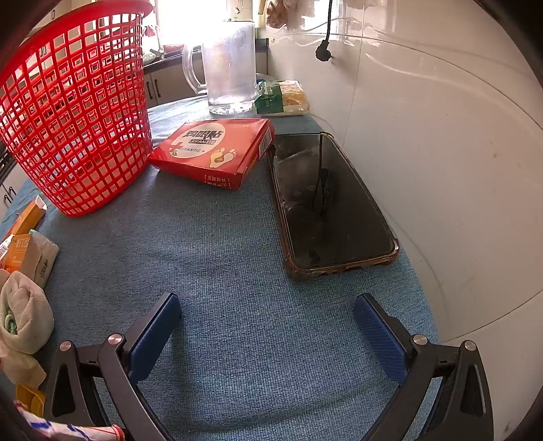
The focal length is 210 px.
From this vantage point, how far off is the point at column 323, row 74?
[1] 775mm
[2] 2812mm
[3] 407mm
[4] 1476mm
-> 3
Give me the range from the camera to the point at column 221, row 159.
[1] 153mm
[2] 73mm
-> 1
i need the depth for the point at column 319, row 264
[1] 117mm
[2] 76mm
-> 1
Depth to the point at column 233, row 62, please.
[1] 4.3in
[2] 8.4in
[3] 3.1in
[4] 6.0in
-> 2
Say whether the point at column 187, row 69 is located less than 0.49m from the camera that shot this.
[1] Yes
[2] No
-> 1
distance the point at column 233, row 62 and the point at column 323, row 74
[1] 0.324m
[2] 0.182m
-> 1
